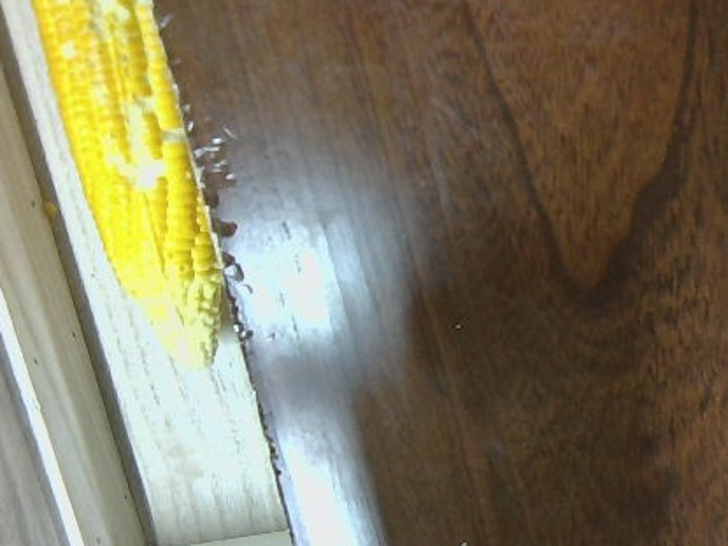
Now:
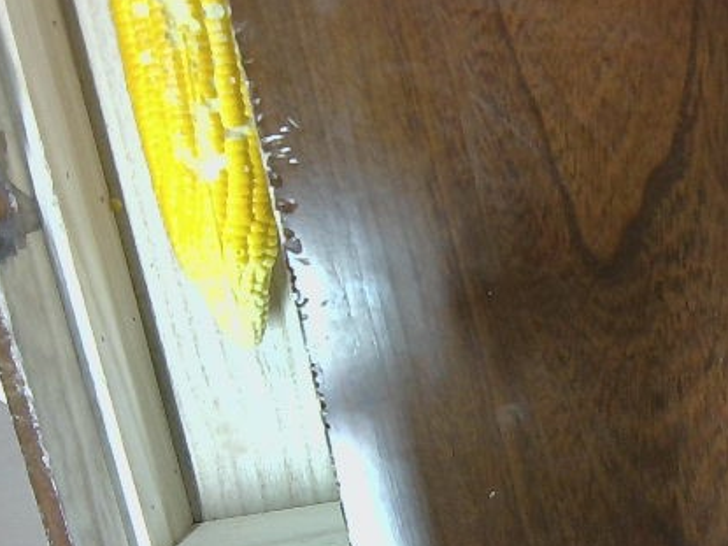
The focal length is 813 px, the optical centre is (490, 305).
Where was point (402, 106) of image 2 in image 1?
[355, 113]
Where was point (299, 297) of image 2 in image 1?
[241, 330]
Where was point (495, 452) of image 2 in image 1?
[465, 499]
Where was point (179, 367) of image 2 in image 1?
[127, 386]
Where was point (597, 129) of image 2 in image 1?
[580, 140]
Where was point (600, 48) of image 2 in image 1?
[584, 46]
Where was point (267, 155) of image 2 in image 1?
[200, 169]
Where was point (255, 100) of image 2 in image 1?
[184, 107]
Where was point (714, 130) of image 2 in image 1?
[714, 142]
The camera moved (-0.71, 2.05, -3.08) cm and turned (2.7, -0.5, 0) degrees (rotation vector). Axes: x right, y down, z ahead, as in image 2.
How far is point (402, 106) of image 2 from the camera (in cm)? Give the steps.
In image 1: (355, 113)
Lens distortion: small
Corrected for the turn = (355, 113) rotated by (-2.7, 0.5, 0) degrees = (364, 153)
Parallax in y = 153 - 106 = 47 px
Pixels from centre = 153 - 305 = -152 px
Depth = (focal length * move down - pixels from centre * move ahead) / parallax = (813 * 2.05 - (-152) * (-3.08)) / 47 = (1666.65 - 468.16) / 47 = 1198.49 / 47 = 25.5 cm
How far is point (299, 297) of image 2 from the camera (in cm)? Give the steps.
In image 1: (241, 330)
Lens distortion: small
Corrected for the turn = (241, 330) rotated by (-2.7, 0.5, 0) degrees = (248, 368)
Parallax in y = 368 - 297 = 71 px
Pixels from centre = 368 - 305 = 63 px
Depth = (focal length * move down - pixels from centre * move ahead) / parallax = (813 * 2.05 - 63 * (-3.08)) / 71 = (1666.65 - (-194.04)) / 71 = 1860.69 / 71 = 26.2 cm
